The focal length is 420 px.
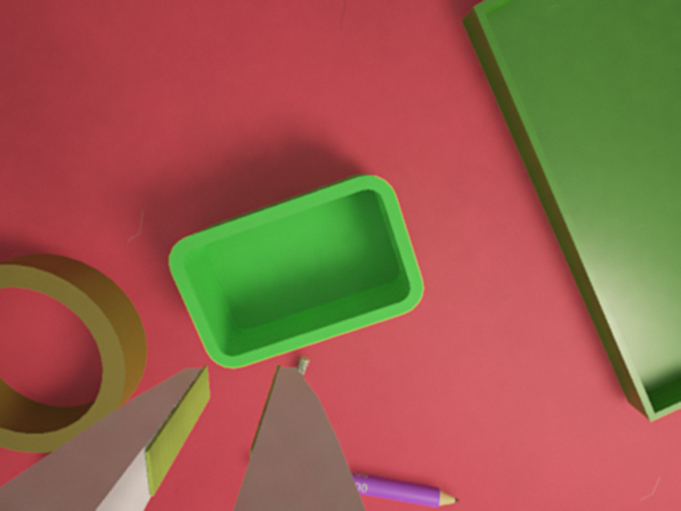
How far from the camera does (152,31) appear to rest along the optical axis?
19.2 centimetres

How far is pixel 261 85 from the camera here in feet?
0.65

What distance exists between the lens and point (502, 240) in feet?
0.70

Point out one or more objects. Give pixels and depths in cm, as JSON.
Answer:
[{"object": "pen", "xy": [402, 490], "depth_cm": 23.5}, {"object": "tray", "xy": [298, 270], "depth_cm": 21.3}]

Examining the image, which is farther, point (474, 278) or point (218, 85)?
point (474, 278)

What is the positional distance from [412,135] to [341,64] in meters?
0.05

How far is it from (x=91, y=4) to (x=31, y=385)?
19.6cm

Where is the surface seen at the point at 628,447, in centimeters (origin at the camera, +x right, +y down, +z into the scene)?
(16.5, 11.0, 24.1)

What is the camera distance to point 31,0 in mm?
189

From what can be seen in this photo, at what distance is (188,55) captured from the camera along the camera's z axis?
194mm

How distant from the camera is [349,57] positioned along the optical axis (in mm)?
195

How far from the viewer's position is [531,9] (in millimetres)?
189

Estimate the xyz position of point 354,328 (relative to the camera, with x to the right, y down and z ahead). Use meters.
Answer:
(0.006, 0.032, 0.185)

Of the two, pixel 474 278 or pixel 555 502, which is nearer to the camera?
pixel 474 278

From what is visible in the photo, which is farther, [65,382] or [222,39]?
[65,382]

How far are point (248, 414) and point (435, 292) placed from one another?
0.12m

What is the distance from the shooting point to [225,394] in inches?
9.10

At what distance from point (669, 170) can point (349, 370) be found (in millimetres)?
189
